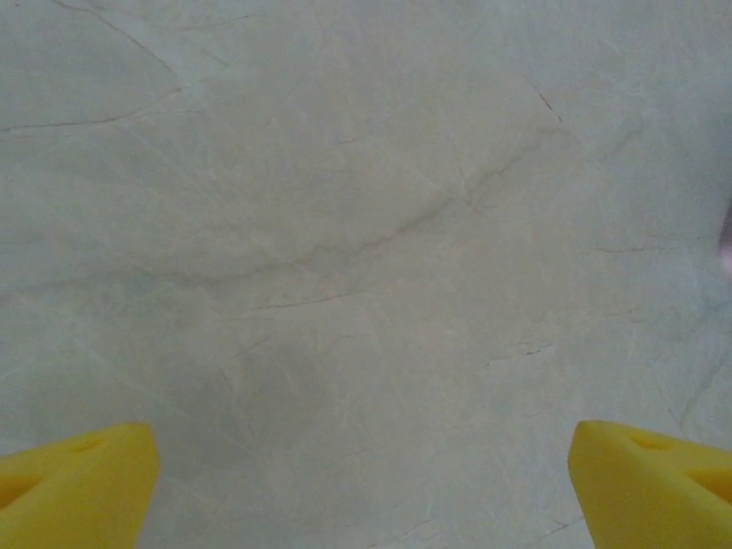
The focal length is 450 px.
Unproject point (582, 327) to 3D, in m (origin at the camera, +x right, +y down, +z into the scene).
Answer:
(0.105, 0.024, 0.210)

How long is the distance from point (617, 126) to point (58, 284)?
25.1cm

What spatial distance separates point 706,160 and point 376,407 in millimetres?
246

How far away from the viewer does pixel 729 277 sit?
10.35 inches

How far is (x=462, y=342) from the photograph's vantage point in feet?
0.593

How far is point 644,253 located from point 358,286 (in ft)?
0.538

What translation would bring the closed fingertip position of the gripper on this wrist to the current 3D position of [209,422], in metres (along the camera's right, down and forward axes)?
(-0.048, 0.011, 0.047)

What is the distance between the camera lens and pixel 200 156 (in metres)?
0.142

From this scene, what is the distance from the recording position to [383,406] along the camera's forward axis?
0.542 ft

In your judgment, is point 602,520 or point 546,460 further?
point 546,460

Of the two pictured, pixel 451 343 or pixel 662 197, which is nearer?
pixel 451 343

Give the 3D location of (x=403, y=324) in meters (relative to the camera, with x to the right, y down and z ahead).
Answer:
(0.016, 0.018, 0.170)

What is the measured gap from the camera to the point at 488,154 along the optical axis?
0.191 m

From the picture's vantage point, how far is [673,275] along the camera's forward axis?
0.240 m

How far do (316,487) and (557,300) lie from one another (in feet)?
0.433

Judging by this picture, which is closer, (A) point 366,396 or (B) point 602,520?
(B) point 602,520

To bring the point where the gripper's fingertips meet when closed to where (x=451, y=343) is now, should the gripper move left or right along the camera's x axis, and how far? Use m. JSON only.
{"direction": "right", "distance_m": 0.036}

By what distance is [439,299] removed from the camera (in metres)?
0.177

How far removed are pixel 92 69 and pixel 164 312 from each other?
0.075 m

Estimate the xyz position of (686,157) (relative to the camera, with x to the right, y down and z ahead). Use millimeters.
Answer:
(185, -67, 250)

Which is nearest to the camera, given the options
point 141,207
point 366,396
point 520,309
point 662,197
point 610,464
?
point 610,464

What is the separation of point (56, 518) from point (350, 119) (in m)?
0.142

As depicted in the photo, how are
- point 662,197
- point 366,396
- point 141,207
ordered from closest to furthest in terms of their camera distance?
point 141,207 → point 366,396 → point 662,197

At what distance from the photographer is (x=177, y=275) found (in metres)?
0.138

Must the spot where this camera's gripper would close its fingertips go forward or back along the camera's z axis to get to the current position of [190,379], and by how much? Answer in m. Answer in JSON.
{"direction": "forward", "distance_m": 0.045}

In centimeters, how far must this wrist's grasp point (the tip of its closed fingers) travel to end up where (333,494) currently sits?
7.5

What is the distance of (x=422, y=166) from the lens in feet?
0.580
